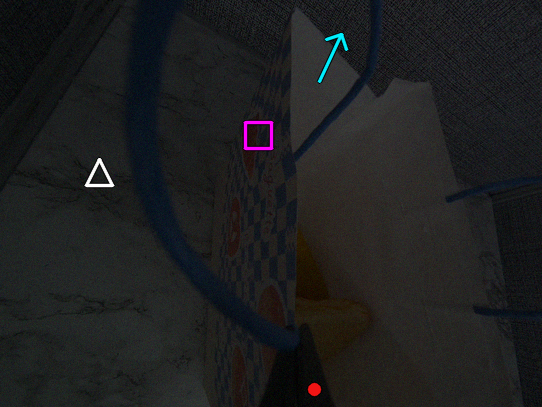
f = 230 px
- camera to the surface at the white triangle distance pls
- 318 mm.
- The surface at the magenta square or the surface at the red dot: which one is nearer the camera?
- The surface at the red dot.
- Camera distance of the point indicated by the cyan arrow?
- 433 mm.
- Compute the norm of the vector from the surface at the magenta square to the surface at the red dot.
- 119 mm.
